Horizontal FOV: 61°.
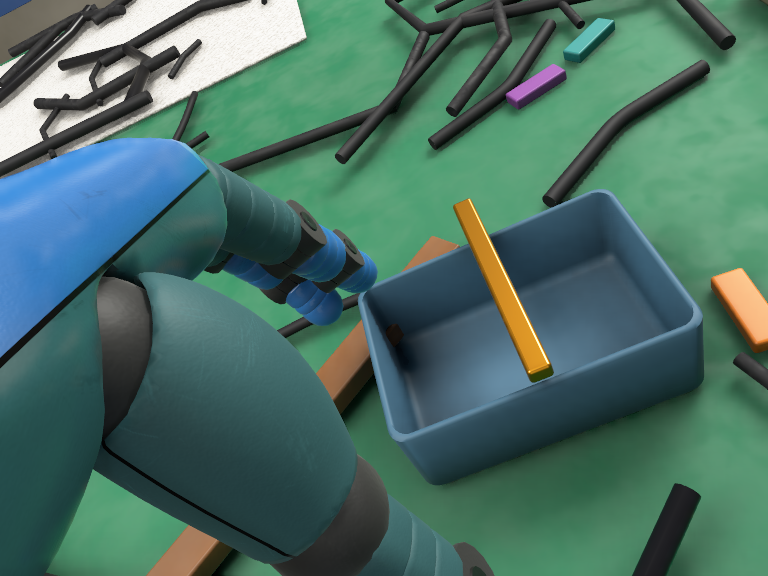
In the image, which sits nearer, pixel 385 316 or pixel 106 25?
pixel 385 316

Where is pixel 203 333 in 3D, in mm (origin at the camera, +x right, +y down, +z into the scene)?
(-24, 6, 84)

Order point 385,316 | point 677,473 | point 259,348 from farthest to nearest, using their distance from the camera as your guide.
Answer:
1. point 385,316
2. point 677,473
3. point 259,348

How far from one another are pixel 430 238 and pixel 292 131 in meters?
0.270

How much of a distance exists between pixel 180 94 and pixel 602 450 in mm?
672

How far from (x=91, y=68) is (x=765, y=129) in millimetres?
914

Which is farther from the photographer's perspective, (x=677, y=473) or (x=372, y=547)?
(x=677, y=473)

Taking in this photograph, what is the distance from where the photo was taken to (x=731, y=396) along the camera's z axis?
33.1 centimetres

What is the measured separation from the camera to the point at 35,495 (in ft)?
0.210

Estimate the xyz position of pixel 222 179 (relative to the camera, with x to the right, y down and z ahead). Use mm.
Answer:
(-35, -23, 140)

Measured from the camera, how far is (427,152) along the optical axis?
0.551m

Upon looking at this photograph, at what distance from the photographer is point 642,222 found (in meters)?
0.420

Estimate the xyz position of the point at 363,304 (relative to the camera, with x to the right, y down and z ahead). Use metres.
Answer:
(-0.012, 0.010, 0.383)

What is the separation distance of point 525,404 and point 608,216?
13.5 cm

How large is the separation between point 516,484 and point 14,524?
1.023ft

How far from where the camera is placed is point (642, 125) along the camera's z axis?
0.476 meters

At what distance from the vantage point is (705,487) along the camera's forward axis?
1.013 ft

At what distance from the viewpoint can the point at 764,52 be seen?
47.6cm

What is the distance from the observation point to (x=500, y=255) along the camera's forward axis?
1.280ft

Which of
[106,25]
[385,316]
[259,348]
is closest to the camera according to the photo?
[259,348]

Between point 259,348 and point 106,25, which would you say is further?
point 106,25

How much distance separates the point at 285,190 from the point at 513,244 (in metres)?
0.275

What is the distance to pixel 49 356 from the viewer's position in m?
0.066
